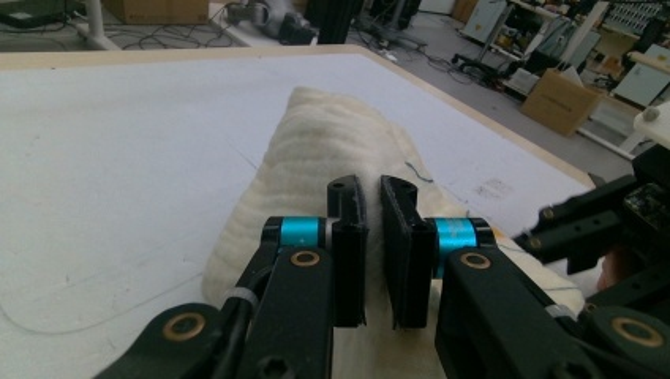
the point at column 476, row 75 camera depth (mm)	3341
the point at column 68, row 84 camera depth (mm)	260
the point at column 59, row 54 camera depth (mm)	295
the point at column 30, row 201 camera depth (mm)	175
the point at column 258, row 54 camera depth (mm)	422
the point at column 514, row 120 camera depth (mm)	2626
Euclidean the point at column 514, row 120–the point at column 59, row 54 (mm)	2866
